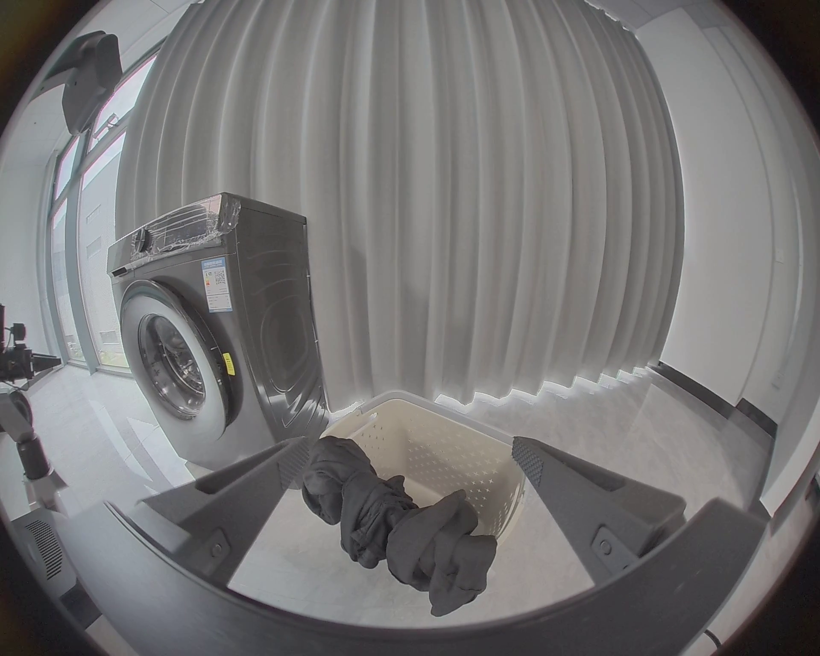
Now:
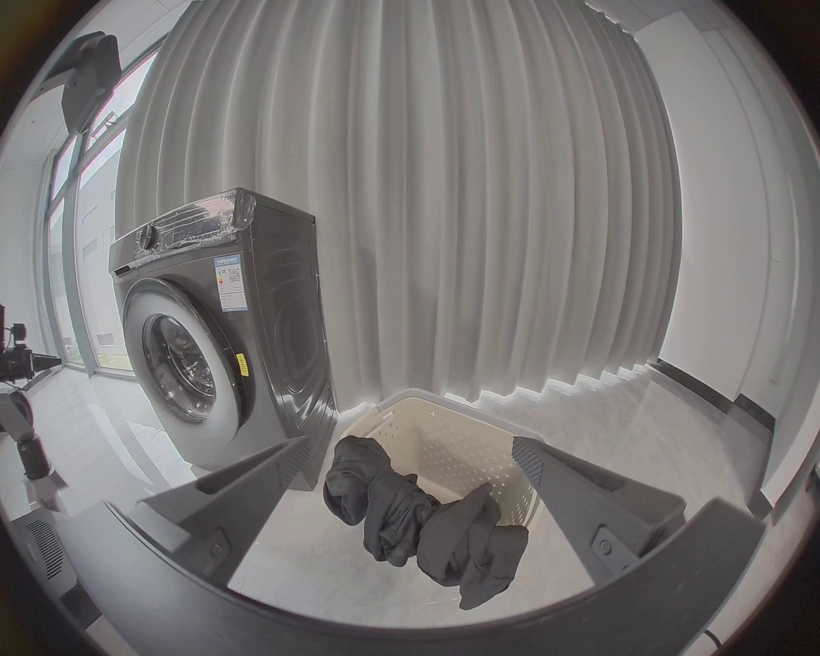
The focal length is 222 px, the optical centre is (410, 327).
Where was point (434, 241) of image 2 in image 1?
[425, 241]
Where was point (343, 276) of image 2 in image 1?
[335, 277]
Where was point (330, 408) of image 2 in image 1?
[322, 408]
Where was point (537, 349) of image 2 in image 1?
[532, 351]
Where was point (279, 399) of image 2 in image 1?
[266, 398]
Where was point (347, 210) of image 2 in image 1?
[339, 211]
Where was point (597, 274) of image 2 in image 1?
[595, 275]
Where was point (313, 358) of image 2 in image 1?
[303, 358]
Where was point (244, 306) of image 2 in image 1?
[229, 308]
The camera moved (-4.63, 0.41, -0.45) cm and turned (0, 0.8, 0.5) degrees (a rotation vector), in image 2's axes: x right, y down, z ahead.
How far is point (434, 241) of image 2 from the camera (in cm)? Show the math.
Match in image 1: (425, 241)
Lens distortion: small
Corrected for the turn = (425, 241) rotated by (0, -0.8, -0.5) degrees = (421, 241)
Shift in x = 421 - 434 = -13 px
Pixels from centre = 421 - 410 = 11 px
Depth = (focal length · move right - pixels from centre · move ahead) / shift = (222 · (-4.63) - 11 · (-0.45)) / (-13) = (-1027.86 - (-4.95)) / (-13) = -1022.91 / (-13) = 78.7 cm
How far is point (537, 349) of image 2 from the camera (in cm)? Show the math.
Match in image 1: (532, 351)
Lens distortion: too large to triangulate
Depth ≈ 100.2 cm
